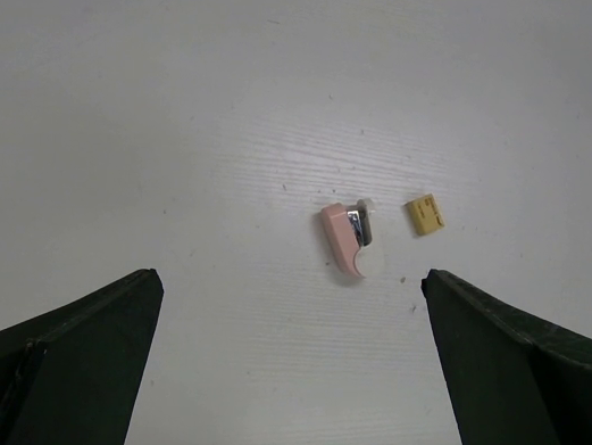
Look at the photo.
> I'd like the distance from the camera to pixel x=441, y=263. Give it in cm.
39.7 cm
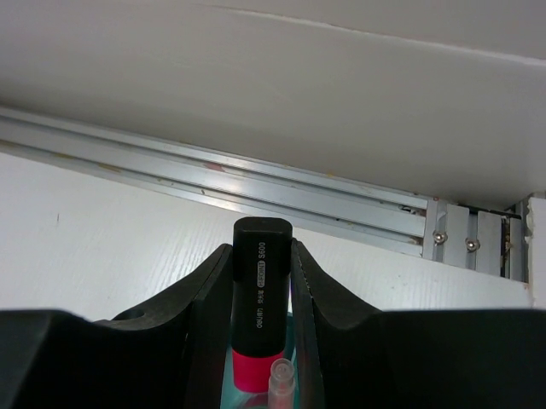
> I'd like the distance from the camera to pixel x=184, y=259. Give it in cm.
29.8 cm
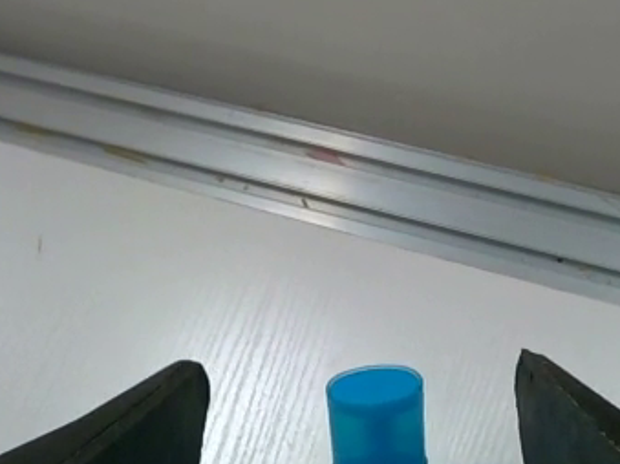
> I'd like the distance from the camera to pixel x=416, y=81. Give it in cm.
36.5 cm
